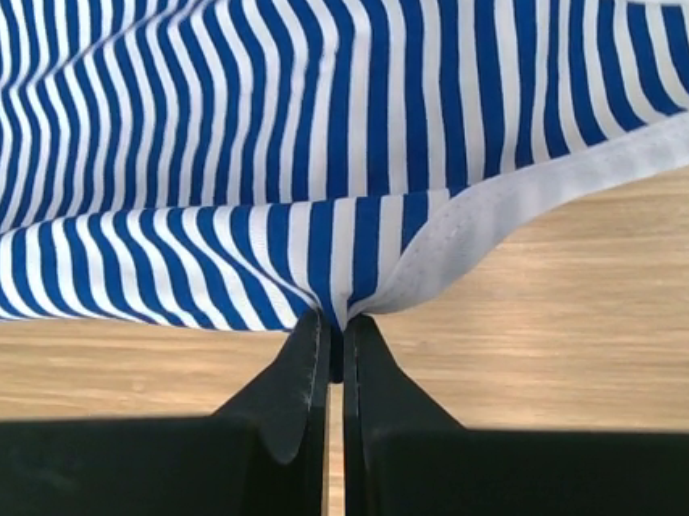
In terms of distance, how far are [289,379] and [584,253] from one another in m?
0.137

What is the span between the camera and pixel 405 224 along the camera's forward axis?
0.171 meters

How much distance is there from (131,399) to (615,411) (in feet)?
0.682

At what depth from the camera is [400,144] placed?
0.609 ft

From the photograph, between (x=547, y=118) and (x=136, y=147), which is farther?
(x=136, y=147)

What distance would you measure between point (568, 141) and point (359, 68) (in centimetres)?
6.4

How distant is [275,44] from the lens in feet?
0.638

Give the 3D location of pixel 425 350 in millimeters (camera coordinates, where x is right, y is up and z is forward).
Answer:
(30, -34, 236)

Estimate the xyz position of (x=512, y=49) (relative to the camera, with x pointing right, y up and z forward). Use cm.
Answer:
(4.6, 5.7, 17.0)

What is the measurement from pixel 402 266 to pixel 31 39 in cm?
16.2

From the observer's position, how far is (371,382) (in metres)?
0.096

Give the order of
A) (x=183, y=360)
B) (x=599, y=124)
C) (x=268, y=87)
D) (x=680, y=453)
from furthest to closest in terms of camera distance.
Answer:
1. (x=183, y=360)
2. (x=268, y=87)
3. (x=599, y=124)
4. (x=680, y=453)

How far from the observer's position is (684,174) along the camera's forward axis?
0.184m

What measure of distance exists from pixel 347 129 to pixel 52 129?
0.388 feet

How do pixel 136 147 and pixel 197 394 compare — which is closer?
pixel 136 147

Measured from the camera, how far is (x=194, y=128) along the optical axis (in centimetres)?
21.3

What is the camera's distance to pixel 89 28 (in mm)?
215

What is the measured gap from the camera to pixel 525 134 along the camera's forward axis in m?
0.177

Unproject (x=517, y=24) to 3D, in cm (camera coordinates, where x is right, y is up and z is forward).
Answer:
(4.6, 6.3, 16.8)

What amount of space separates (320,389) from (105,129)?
0.548 ft

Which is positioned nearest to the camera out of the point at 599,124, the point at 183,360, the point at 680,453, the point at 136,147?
the point at 680,453

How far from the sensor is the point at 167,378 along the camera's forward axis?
28.2 centimetres

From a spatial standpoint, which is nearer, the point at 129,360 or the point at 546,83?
the point at 546,83
